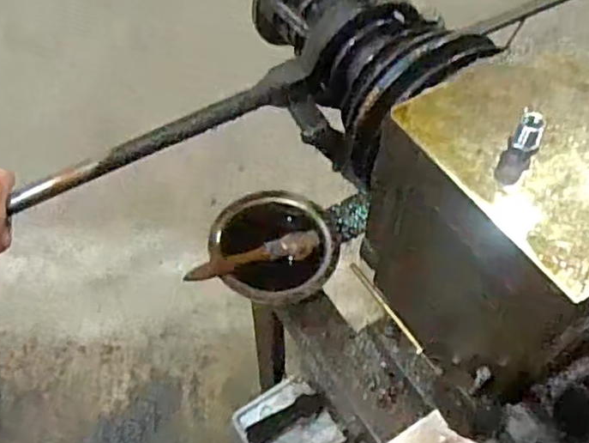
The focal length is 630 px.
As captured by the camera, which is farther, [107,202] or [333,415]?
[107,202]

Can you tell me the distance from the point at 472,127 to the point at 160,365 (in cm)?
112.5

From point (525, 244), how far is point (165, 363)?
114.9 cm

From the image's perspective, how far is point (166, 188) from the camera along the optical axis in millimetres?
1688

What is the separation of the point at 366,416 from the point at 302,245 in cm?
18.7

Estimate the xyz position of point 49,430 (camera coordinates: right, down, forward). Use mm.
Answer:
(-531, 452, 1319)

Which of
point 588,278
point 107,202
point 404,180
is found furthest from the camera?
point 107,202

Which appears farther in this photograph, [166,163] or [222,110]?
[166,163]

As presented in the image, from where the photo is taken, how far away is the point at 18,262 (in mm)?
1494

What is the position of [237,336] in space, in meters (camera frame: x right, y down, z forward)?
(-0.131, 0.261, 1.414)

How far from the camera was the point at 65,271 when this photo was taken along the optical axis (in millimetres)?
1518

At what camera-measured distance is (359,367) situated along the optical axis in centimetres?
65.0

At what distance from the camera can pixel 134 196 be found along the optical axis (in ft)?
5.359

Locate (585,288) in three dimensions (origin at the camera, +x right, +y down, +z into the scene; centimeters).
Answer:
(16.1, 3.7, 36.1)

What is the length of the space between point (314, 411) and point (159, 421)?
2.579 feet

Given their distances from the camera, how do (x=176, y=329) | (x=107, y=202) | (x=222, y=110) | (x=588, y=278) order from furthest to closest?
(x=107, y=202) > (x=176, y=329) > (x=222, y=110) > (x=588, y=278)

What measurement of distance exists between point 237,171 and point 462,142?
4.489 ft

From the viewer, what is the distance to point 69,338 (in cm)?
144.2

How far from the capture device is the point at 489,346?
471mm

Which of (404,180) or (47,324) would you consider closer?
(404,180)

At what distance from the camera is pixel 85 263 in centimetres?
154.0

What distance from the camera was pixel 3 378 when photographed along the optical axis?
53.95 inches

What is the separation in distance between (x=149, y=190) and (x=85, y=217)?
0.185 metres
